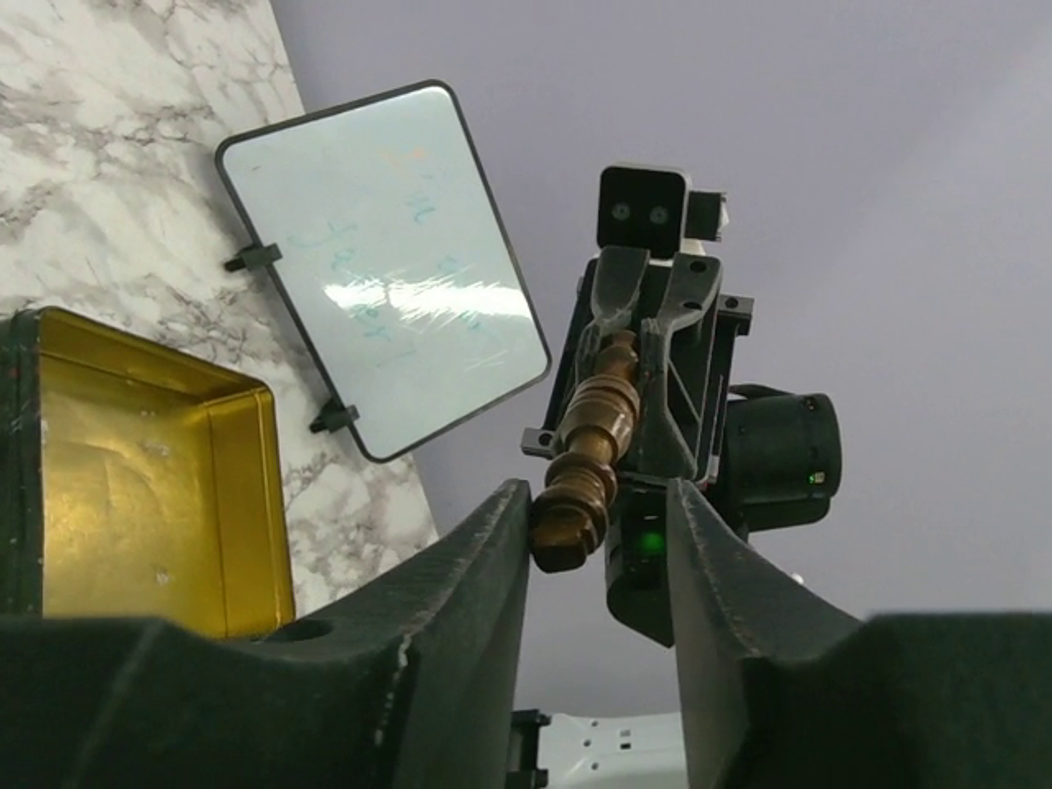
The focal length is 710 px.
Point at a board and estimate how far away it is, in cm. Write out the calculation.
Pixel: (355, 184)
Opposite edges: (325, 110), (473, 412)
Apparent size = √((473 − 325)² + (412 − 110)²) = 336 px
Real size ≈ 29.3 cm
Distance from the camera = focal length × real size ÷ apparent size = 710 × 29.3 ÷ 336 = 61.9 cm
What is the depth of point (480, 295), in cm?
68.4
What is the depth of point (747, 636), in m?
0.068
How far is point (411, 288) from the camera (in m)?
0.648
